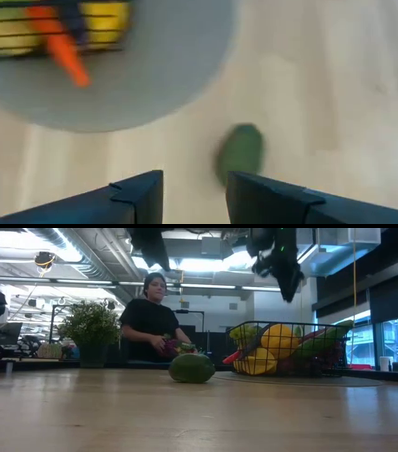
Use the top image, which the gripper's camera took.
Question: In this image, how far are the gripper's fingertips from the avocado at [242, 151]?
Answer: about 22.5 cm

